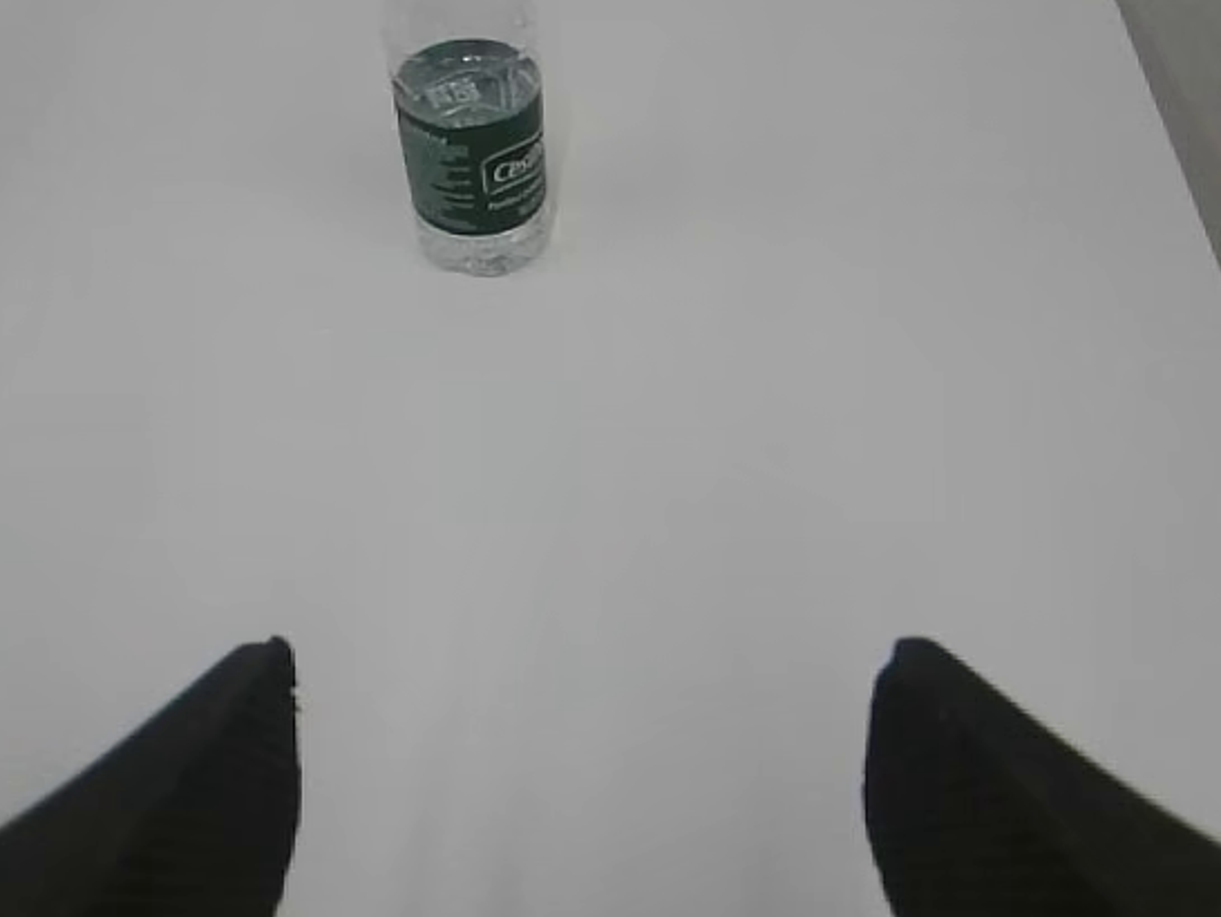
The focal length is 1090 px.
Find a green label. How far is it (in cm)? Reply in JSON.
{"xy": [479, 175], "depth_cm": 43.7}
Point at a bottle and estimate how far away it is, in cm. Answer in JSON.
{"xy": [459, 23], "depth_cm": 39.9}
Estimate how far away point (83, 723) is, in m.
0.357
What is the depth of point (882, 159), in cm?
52.7
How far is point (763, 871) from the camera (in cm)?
32.7
